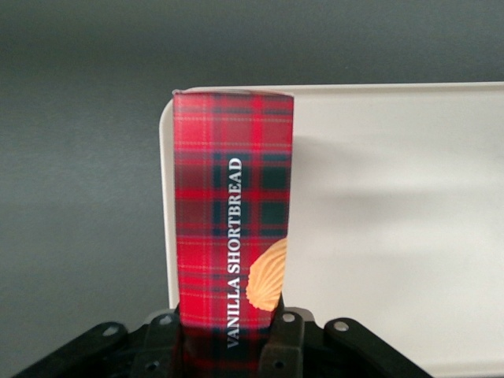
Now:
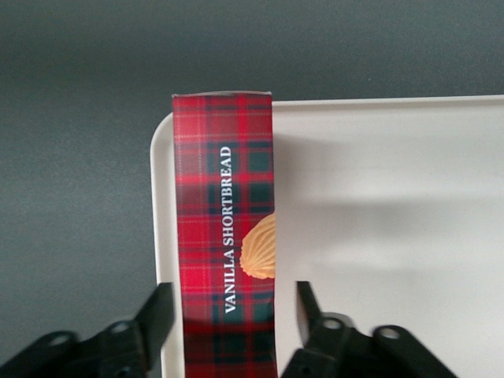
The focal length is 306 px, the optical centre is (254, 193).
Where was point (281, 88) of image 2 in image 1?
[272, 74]
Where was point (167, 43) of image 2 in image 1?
[172, 33]
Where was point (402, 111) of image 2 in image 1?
[374, 95]
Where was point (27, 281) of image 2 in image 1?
[53, 238]
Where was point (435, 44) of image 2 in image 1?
[404, 37]
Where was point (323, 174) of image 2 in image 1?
[306, 149]
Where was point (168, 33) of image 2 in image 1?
[173, 24]
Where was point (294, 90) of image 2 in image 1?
[282, 76]
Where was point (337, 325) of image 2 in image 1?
on the gripper
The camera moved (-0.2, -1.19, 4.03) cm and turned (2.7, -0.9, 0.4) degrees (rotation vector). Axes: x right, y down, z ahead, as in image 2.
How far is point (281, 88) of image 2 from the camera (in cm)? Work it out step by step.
Same point in image 1: (272, 74)
Lens distortion: small
Corrected for the turn = (272, 74) rotated by (-2.7, 0.9, -0.4) degrees = (276, 90)
Shift in x = 276 - 281 = -5 px, too small to triangulate
Depth ~ 22.3 cm
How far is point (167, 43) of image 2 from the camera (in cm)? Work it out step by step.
Same point in image 1: (172, 33)
Lens distortion: small
Corrected for the turn = (172, 33) rotated by (-2.7, 0.9, -0.4) degrees = (178, 52)
Shift in x = 178 - 167 = 11 px
Pixels from centre = 178 - 254 = -76 px
Depth = (focal length * move right - pixels from centre * move ahead) / shift = (306 * (-0.2) - (-76) * 4.03) / 11 = (-61.2 - (-306.28)) / 11 = 245.08 / 11 = 22.3 cm
